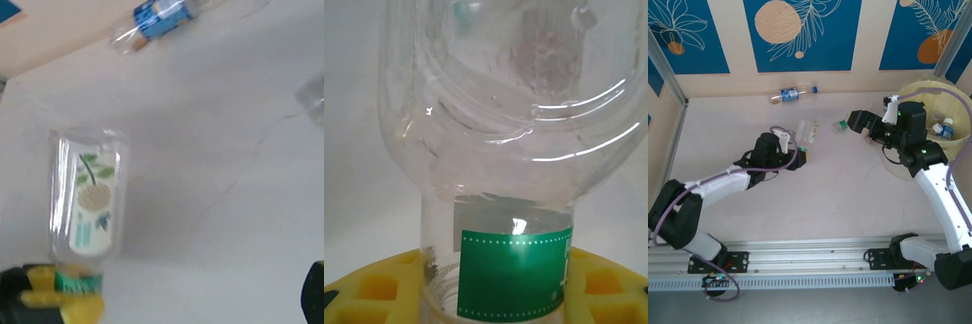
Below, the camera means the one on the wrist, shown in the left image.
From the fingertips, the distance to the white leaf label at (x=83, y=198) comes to 180mm.
